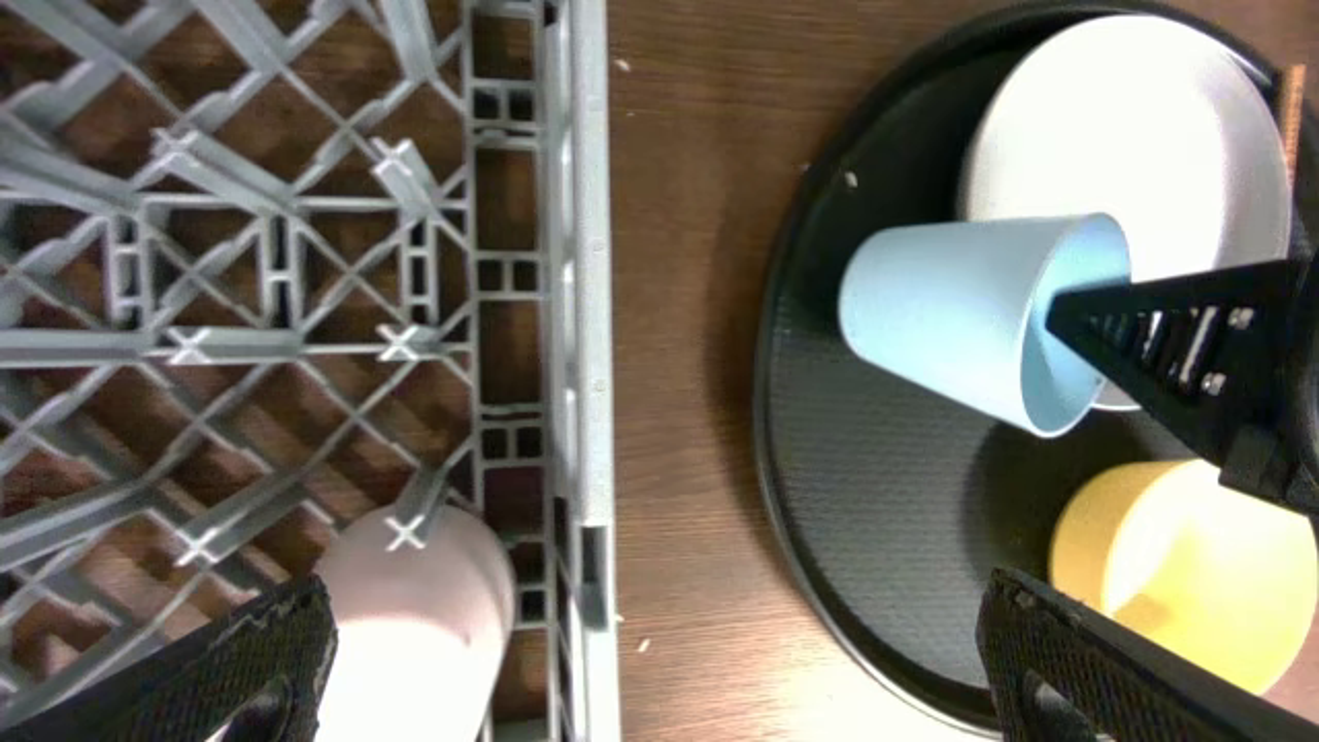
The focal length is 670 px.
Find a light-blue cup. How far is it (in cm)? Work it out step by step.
Position in the image: (955, 285)
Opposite edges: (984, 223), (984, 413)
Size in pixels = 413 − 223 = 190 px
Physical size ≈ 6.6 cm
Depth = focal length × physical size ÷ size in pixels = 670 × 6.6 ÷ 190 = 23.3 cm
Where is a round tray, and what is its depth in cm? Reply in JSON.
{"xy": [918, 493], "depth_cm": 32.6}
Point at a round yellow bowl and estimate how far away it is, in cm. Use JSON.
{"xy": [1179, 555], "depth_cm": 35.0}
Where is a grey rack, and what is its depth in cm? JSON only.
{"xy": [130, 322], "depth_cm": 24.0}
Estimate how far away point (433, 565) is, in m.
0.197
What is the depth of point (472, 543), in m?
0.227
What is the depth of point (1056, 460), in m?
0.342
